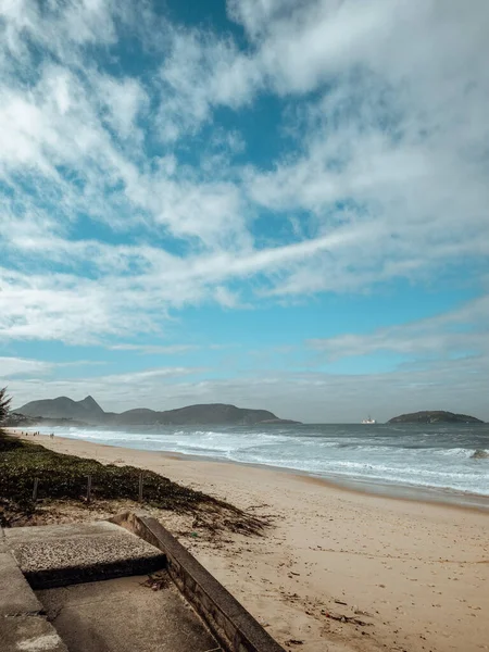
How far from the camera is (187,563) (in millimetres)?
4363

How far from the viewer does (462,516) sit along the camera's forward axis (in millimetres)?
13891

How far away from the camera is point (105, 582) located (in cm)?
428

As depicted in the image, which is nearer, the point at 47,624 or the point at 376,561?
the point at 47,624

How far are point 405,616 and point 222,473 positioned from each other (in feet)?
56.6

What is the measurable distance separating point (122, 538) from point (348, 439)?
5936cm

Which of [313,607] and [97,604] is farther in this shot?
[313,607]

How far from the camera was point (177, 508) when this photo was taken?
10273mm

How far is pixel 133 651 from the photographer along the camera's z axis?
324 cm

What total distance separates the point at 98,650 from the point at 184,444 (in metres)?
48.6

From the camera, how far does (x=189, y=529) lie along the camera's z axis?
8.73m

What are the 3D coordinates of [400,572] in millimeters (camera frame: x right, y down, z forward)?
(2861, 4515, 7996)

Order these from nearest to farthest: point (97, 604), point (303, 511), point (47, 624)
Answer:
point (47, 624), point (97, 604), point (303, 511)

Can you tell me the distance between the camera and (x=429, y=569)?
8344mm

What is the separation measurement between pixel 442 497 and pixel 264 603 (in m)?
14.5

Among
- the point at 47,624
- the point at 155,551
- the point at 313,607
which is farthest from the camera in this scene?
the point at 313,607

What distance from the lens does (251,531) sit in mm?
9625

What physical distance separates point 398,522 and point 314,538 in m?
4.07

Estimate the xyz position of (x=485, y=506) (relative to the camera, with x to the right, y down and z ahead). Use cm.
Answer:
(866, 651, 1568)

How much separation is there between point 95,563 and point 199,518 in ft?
18.4

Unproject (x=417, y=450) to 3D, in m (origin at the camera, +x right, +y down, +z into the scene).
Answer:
(15.99, 11.48, 40.22)

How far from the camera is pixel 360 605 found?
610cm

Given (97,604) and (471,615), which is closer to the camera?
(97,604)
